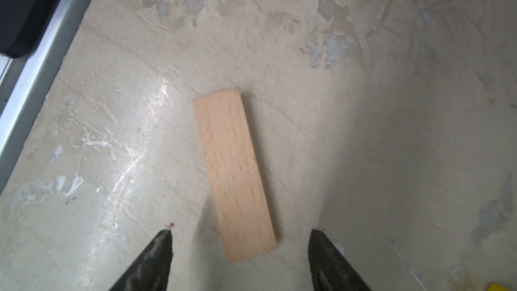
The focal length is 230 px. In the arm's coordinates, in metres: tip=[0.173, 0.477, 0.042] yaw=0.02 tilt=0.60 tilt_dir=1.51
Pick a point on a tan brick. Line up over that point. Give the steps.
Tan brick: pixel (235, 171)
Going straight down, the gripper lands at: (236, 229)
Gap right in the image ≈ 0.000 m
Gap up in the image ≈ 0.025 m
Image right, in the arm's axes = (cos(yaw), sin(yaw)) = (cos(0.02), sin(0.02)) = (1.000, 0.020)
Image up, in the arm's axes = (-sin(yaw), cos(yaw)) = (-0.020, 1.000)
Move = gap right × image right + gap up × image up = 0.000 × (1.000, 0.020) + 0.025 × (-0.020, 1.000) = (-0.001, 0.025) m
Goal = tip + move = (0.173, 0.477) + (-0.001, 0.025) = (0.172, 0.502) m
Length of the move = √((-0.001)² + 0.025²) = 0.025 m
Already lined up (within 0.02 m)? 0.025 ≥ 0.02, so no
